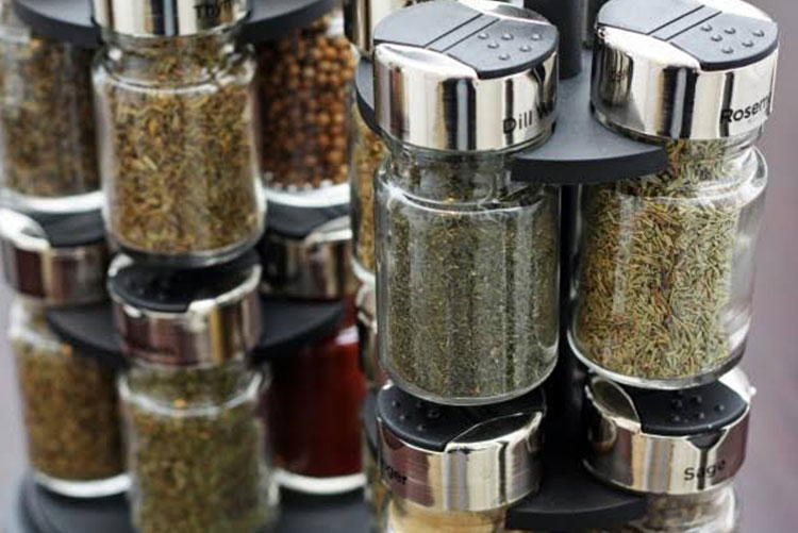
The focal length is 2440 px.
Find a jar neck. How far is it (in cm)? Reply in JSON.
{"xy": [171, 55], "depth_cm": 67.6}
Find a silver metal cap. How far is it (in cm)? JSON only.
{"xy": [668, 434], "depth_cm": 63.5}
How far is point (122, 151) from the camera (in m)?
0.69
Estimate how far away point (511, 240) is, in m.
0.60
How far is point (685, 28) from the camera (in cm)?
59.4
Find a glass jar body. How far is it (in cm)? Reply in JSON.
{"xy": [465, 277], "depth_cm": 60.3}
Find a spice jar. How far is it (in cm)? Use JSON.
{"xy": [315, 364], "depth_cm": 79.4}
